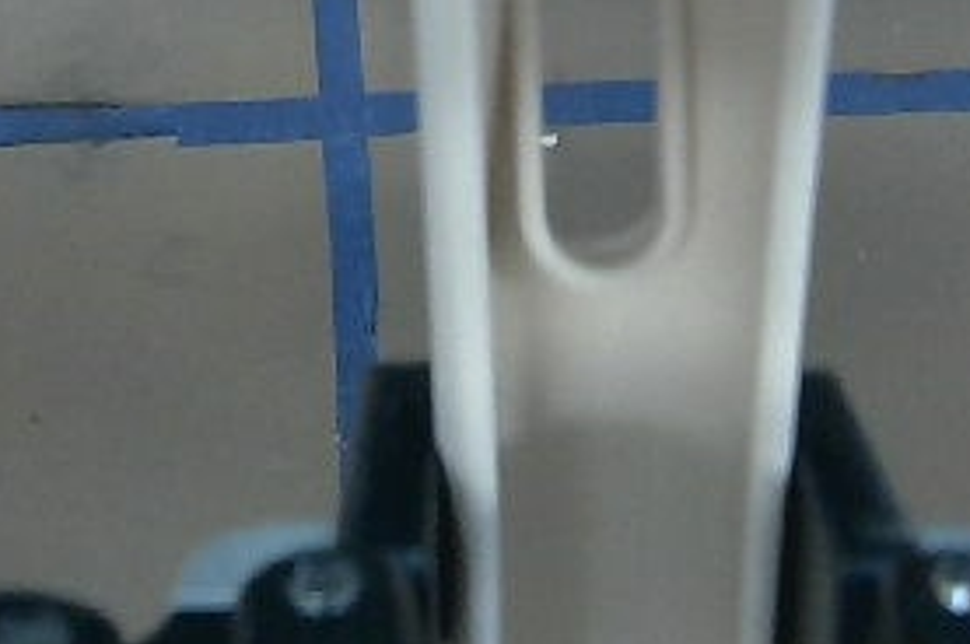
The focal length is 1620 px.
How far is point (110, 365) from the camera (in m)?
0.365
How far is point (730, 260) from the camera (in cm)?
15.2
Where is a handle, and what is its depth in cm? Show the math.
Pixel: (614, 372)
Endpoints: (432, 318), (800, 318)
Apparent span = 800 - 432 = 368 px
Actual span ≈ 3.3 cm
Depth = focal length · actual span / apparent span = 1620 · 3.3 / 368 = 14.5 cm
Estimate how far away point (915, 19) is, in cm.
36.7
